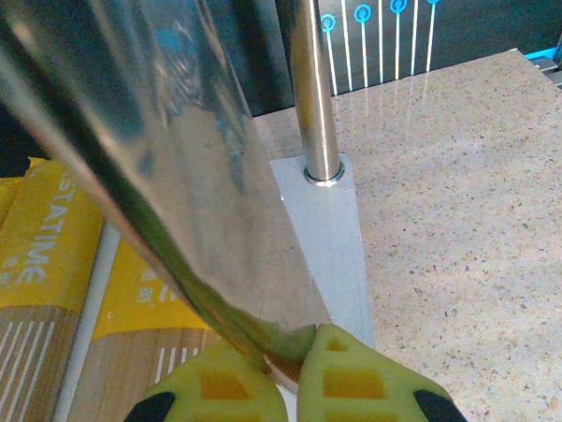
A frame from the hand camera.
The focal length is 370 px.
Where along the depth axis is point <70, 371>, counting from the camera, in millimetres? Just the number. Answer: 225
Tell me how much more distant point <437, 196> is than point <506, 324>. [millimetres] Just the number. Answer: 74
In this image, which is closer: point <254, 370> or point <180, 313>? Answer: point <254, 370>
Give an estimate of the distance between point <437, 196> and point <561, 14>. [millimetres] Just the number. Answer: 272
